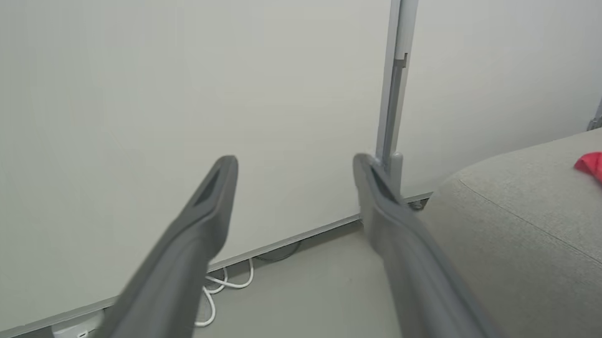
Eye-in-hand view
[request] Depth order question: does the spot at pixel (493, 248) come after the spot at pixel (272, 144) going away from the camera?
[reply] No.
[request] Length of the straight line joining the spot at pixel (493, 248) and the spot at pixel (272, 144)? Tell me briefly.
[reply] Looks like 42.2 cm.
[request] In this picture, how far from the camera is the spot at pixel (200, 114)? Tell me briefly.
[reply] 54.5 cm, roughly.
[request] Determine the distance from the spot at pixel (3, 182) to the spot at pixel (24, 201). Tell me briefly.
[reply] Estimated: 4.2 cm.
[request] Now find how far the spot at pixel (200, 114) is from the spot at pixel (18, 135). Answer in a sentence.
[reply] I get 26.8 cm.
